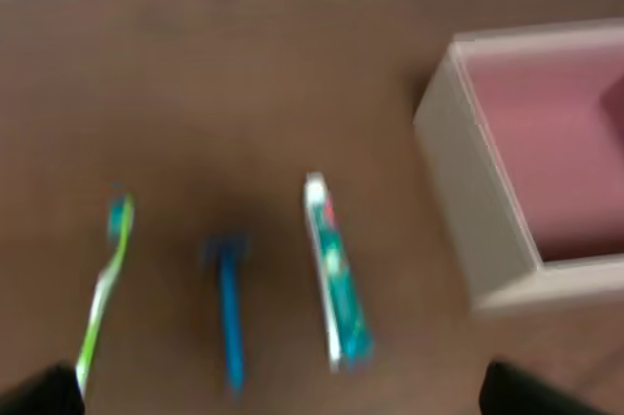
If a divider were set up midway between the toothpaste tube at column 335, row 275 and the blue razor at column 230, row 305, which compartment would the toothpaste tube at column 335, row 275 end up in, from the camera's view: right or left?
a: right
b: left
a
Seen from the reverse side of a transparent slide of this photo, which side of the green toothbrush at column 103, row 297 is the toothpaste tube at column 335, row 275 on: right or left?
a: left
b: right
a
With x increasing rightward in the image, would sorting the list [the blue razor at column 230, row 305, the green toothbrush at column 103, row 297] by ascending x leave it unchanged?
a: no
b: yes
a
